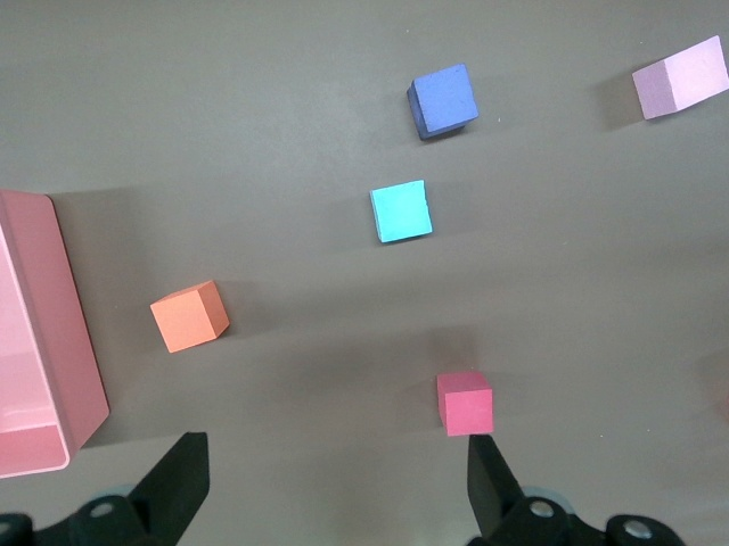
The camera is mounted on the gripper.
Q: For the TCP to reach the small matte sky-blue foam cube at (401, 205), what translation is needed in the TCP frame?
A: 0.05m to the right, then 0.11m up, then 0.35m forward.
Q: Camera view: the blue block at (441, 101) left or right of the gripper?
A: Right.
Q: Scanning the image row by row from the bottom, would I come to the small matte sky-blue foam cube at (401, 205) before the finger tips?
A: No.
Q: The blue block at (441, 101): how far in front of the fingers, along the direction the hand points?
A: Approx. 0.33m.
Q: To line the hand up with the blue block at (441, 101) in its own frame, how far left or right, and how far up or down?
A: 0.09m to the right, then 0.22m up.
